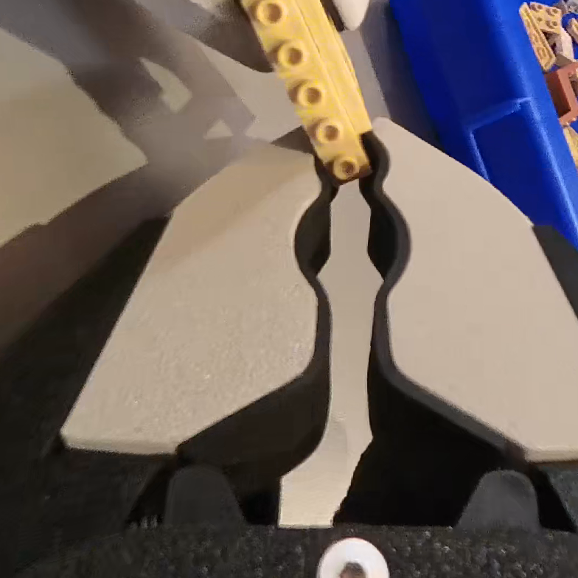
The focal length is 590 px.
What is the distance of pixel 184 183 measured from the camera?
15.1 cm

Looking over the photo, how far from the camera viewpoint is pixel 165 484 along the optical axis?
2.72 inches

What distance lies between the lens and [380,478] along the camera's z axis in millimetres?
177

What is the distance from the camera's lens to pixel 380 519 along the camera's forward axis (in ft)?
0.580

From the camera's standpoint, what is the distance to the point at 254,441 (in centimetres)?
7.4

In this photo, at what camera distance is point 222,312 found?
3.26 inches
